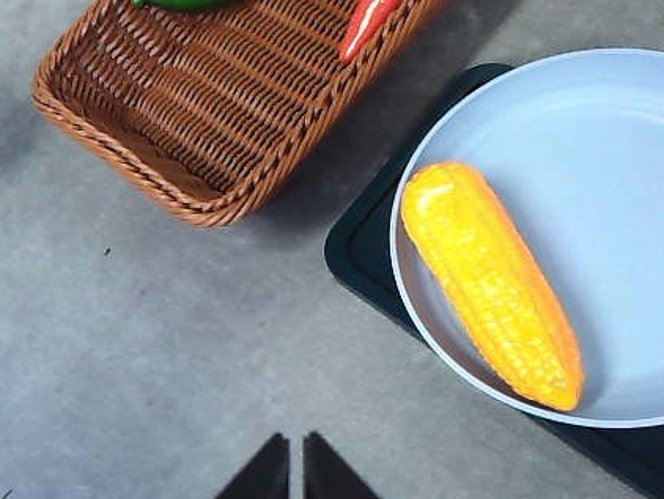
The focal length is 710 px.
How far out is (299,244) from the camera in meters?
0.419

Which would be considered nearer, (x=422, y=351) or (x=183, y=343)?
(x=422, y=351)

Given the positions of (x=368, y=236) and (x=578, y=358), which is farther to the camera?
(x=368, y=236)

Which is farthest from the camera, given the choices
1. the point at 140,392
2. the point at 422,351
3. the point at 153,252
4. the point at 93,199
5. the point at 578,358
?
the point at 93,199

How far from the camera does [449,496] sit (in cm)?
34.0

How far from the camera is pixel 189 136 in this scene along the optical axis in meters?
0.460

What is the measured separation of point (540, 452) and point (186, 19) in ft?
1.169

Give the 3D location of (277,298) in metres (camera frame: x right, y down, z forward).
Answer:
(-0.031, 0.028, 0.407)

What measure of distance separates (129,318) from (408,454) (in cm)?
18.7

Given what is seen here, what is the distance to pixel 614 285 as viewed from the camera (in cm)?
35.7

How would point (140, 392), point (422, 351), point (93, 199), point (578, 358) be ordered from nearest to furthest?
point (578, 358) < point (422, 351) < point (140, 392) < point (93, 199)

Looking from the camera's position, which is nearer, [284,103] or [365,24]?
[365,24]

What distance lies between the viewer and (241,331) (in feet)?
1.323

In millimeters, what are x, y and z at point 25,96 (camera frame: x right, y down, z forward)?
(-230, -115, 530)

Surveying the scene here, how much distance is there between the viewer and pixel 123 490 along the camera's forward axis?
0.379 m

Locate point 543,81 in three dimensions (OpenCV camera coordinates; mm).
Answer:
(113, -90, 394)

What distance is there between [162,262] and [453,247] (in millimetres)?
190

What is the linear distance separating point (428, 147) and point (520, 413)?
0.146 metres

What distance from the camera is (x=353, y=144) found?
439 millimetres

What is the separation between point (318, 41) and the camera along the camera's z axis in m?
0.465

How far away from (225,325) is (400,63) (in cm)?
19.7

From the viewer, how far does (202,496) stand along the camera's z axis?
36.8cm

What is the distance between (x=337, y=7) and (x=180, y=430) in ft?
0.940
